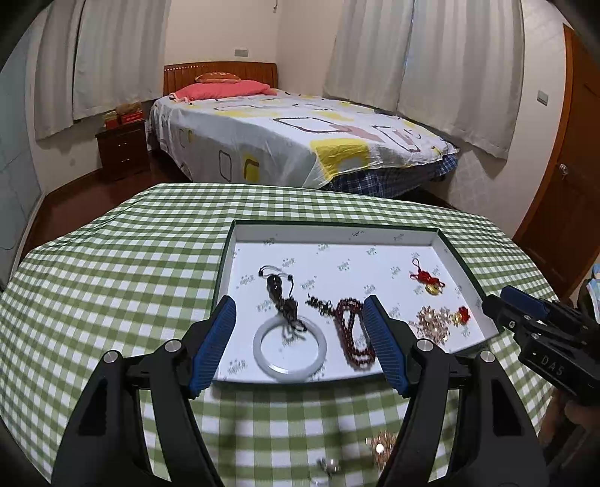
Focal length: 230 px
Pixel column 347, row 303 further away than pixel column 333, row 435? Write 1 for yes and 0 for no. Answer: 1
Which is the more distant of pixel column 359, row 129 and pixel column 328, row 419? Answer: pixel column 359, row 129
Distance of pixel column 330, row 429 from the lens? Answer: 14.6 centimeters
